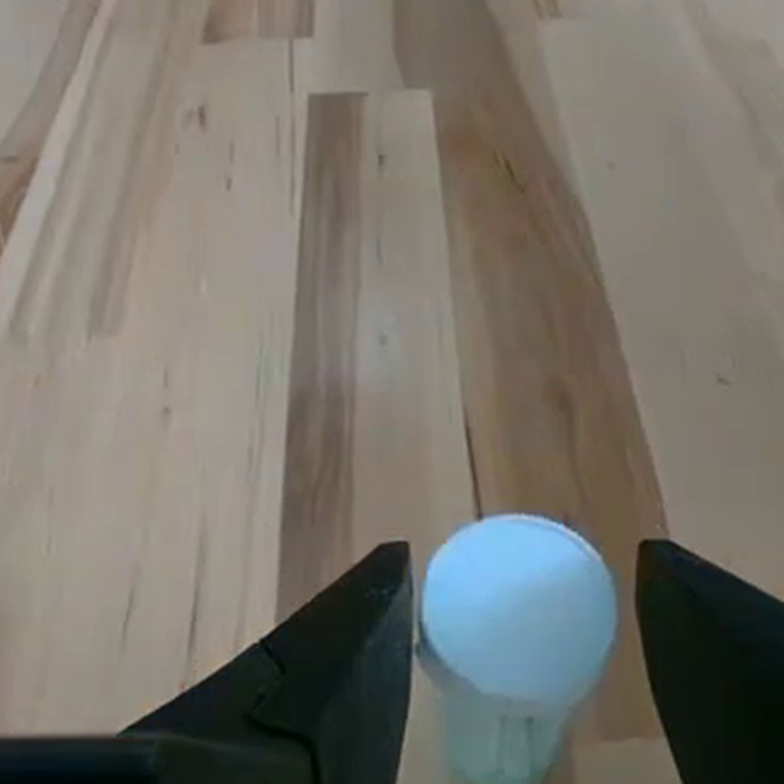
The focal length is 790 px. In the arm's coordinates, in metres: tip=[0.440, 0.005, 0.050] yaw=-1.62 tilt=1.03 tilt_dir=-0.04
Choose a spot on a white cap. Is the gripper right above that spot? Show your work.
White cap: at (520, 620)
Going straight down, the gripper lands at: (539, 574)
Error right in the image ≈ -0.003 m
Error up in the image ≈ -0.008 m
Image right, in the arm's axes = (cos(yaw), sin(yaw)) = (cos(-1.62), sin(-1.62)) = (-0.049, -0.999)
Image up, in the arm's axes = (-sin(yaw), cos(yaw)) = (0.999, -0.049)
Move = error right × image right + error up × image up = -0.003 × (-0.049, -0.999) + (-0.008) × (0.999, -0.049) = (-0.008, 0.003) m
New position = tip + move = (0.440, 0.005) + (-0.008, 0.003) = (0.432, 0.008) m
Length of the move = √((-0.008)² + 0.003²) = 0.009 m
Lined up (within 0.02 m)? 0.009 < 0.02, so yes
